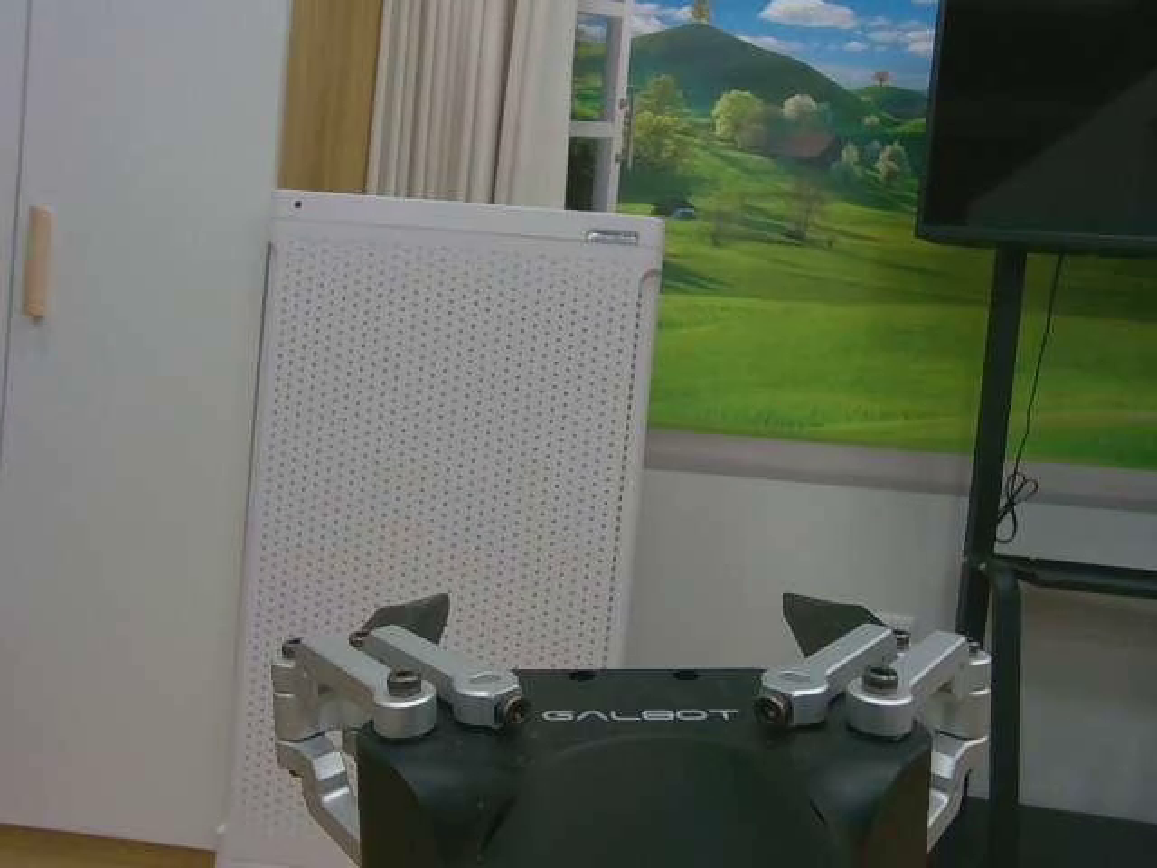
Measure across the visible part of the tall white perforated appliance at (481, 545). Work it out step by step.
Real span ≈ 54.9 cm
Opposite edges: (248, 526), (632, 558)
Span in pixels = √((632 - 248)² + (558 - 526)²) = 385 px
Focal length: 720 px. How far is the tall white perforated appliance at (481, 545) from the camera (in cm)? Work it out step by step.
Depth = focal length · real span / span in pixels = 720 · 54.9 / 385 = 102.7 cm
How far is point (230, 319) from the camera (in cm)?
103.8
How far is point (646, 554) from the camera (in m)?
1.487
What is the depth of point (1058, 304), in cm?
141.0
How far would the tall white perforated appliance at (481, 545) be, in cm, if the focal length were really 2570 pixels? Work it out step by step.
Depth = focal length · real span / span in pixels = 2570 · 54.9 / 385 = 366.5 cm
